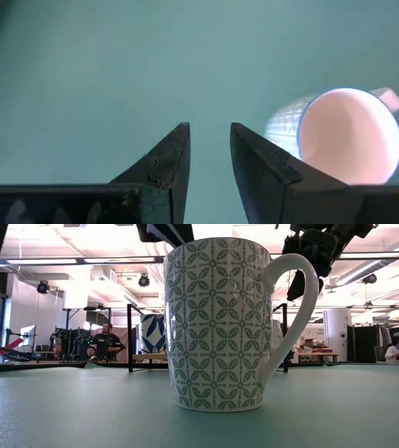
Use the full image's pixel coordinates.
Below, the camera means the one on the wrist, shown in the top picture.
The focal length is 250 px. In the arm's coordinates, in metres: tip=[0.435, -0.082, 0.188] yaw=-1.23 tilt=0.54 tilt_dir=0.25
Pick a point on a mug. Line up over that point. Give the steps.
Mug: at (339, 137)
Where the gripper would land: (189, 136)
Offset right in the image ≈ 0.158 m
Offset up in the image ≈ -0.002 m
Image right, in the arm's axes = (cos(yaw), sin(yaw)) = (cos(-1.23), sin(-1.23)) = (0.334, -0.942)
Image up, in the arm's axes = (-sin(yaw), cos(yaw)) = (0.942, 0.334)
Move = offset right × image right + offset up × image up = 0.158 × (0.334, -0.942) + (-0.002) × (0.942, 0.334) = (0.051, -0.150) m
New position = tip + move = (0.435, -0.082) + (0.051, -0.150) = (0.486, -0.232) m
Length of the move = √(0.051² + (-0.150)²) = 0.158 m
Lined up before the move (within 0.02 m)? 0.158 ≥ 0.02, so no
